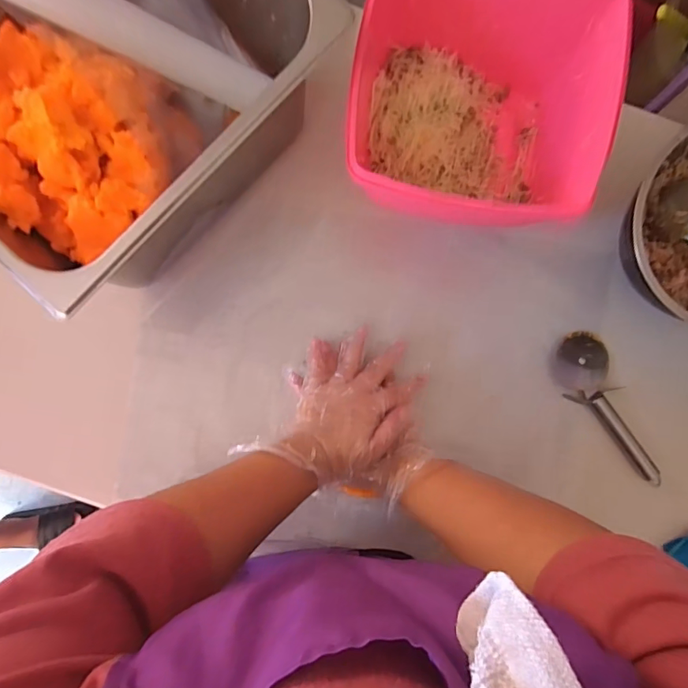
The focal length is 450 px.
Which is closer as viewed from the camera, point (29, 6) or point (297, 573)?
point (297, 573)

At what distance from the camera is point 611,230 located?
496mm

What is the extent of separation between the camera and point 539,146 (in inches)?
19.59

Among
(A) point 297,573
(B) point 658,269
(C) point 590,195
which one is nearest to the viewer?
(A) point 297,573

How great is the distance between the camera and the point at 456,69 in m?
0.478

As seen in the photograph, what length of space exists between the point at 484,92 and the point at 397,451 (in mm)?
384

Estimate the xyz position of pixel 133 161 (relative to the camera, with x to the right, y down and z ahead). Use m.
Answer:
(-0.172, -0.146, 0.393)

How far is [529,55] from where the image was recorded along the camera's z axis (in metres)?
0.489

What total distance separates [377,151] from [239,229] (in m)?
0.161

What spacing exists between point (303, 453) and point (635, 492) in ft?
1.174

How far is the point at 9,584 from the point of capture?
0.216 meters

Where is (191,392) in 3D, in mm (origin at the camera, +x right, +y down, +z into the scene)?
(-164, 55, 488)

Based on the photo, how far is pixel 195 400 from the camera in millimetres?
488

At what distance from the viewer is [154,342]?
48.5cm

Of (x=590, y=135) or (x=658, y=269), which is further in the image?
(x=658, y=269)

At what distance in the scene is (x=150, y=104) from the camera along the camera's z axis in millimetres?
424

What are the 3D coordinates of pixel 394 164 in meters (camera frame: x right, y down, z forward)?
(0.051, -0.177, 0.480)

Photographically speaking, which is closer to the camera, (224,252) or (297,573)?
(297,573)

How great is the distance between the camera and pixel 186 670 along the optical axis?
17.0cm

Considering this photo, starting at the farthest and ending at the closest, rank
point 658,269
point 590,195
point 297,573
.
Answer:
point 658,269 → point 590,195 → point 297,573

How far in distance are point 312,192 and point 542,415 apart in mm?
340

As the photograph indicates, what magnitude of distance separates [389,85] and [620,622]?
1.541 feet

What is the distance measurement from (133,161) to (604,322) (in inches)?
18.85
